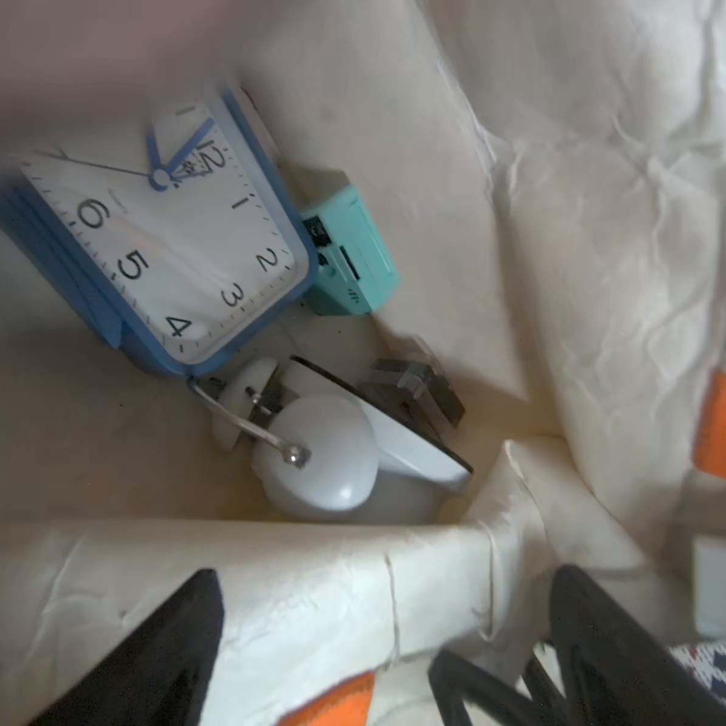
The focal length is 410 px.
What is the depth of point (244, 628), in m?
0.118
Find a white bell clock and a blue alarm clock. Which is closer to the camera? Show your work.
White bell clock: at (326, 464), depth ≈ 15.3 cm
Blue alarm clock: at (175, 251), depth ≈ 18.5 cm
Compare the depths: 15.3 < 18.5
Closer: white bell clock
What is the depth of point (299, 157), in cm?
23.2
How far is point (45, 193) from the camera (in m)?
0.153
